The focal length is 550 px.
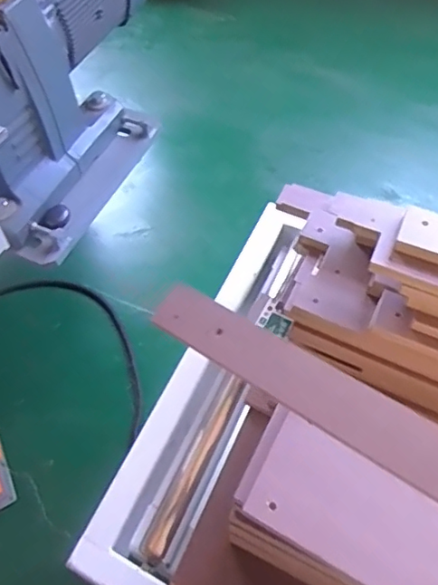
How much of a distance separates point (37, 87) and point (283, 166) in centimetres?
122.8

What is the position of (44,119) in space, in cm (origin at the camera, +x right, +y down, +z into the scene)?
(-34.7, -34.3, 105.3)

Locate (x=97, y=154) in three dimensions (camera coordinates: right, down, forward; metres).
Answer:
(-0.279, -0.316, 1.228)

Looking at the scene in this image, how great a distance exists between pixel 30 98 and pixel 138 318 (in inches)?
32.62

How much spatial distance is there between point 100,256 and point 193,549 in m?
1.210

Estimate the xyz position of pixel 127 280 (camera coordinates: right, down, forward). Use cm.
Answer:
(-32.2, -4.4, 192.6)

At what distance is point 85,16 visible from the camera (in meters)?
1.129

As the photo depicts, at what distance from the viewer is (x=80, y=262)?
5.904 ft

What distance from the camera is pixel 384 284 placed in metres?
0.727

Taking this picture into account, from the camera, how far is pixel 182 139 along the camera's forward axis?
2.061 meters

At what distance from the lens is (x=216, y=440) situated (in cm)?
86.9

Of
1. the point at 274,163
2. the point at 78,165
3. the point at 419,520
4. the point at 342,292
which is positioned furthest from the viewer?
the point at 274,163

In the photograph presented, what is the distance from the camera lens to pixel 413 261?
0.661m

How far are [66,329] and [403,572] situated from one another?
1.321m

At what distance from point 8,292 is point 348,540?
55.13 inches

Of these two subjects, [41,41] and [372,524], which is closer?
[372,524]

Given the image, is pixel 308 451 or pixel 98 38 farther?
pixel 98 38

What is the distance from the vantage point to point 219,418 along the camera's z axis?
0.884 metres

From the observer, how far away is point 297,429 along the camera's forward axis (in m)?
0.593

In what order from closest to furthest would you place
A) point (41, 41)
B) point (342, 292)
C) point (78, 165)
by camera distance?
point (342, 292) → point (41, 41) → point (78, 165)

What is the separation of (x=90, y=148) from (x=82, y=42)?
0.782 ft

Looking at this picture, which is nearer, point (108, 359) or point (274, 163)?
point (108, 359)

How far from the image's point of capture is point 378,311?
0.726 meters
